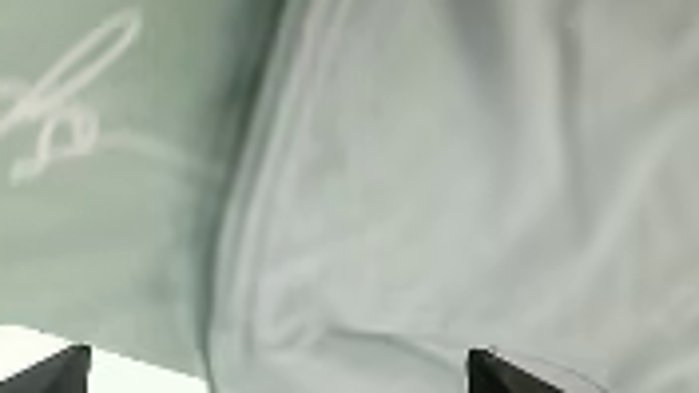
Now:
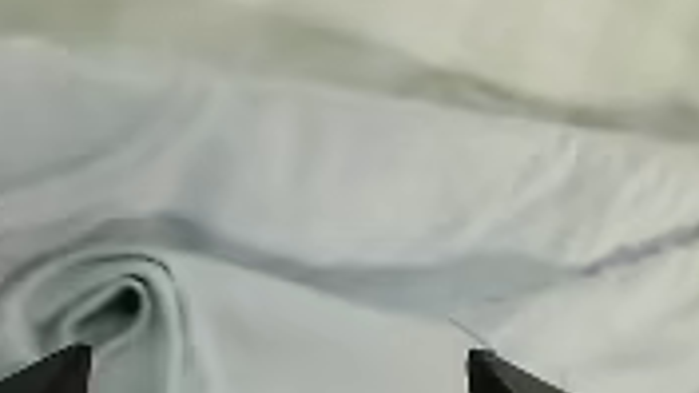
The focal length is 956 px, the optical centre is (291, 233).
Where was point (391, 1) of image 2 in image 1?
out of view
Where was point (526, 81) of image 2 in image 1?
out of view
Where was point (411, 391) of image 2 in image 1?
out of view
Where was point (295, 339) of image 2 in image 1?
out of view
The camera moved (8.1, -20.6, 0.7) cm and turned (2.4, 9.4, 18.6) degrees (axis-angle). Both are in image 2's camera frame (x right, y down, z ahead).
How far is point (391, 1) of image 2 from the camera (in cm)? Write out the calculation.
Same point in image 1: out of view, so can't triangulate
Depth by eye ≈ 26.0 cm
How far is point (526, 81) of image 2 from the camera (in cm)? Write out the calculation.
Same point in image 1: out of view, so can't triangulate
Depth by eye ≈ 31.8 cm
